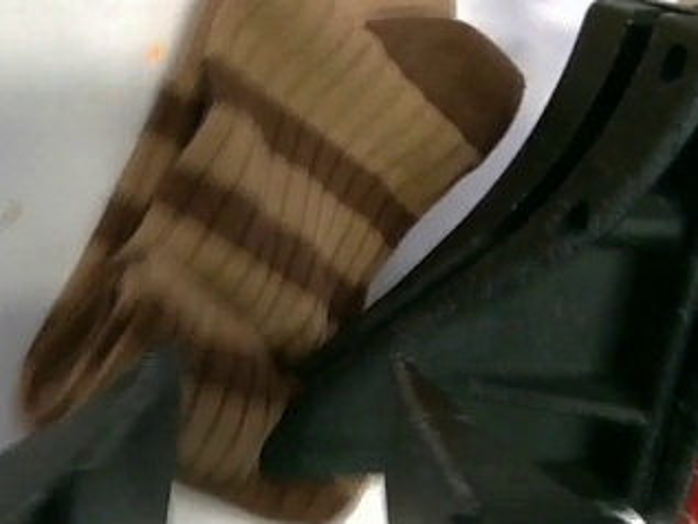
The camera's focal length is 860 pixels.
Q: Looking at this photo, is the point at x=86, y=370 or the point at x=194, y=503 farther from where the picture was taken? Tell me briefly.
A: I think the point at x=194, y=503.
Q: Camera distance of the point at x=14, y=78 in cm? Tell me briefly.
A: The camera is 15.1 centimeters from the point at x=14, y=78.
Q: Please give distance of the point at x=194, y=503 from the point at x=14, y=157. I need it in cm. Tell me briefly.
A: roughly 8.7 centimeters
